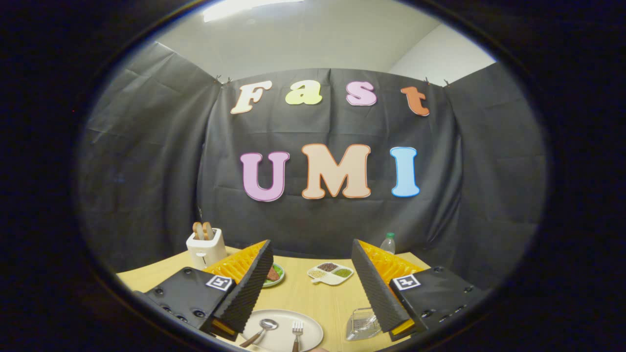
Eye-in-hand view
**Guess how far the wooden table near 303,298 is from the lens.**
Approximately 40.9 cm.

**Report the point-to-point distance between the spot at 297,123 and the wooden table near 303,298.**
Approximately 97.9 cm.

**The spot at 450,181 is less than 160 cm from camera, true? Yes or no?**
Yes.

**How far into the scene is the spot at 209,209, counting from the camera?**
Approximately 87.9 cm.

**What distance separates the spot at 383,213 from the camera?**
Approximately 80.8 cm.

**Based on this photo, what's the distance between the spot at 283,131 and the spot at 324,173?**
Approximately 37.2 cm.

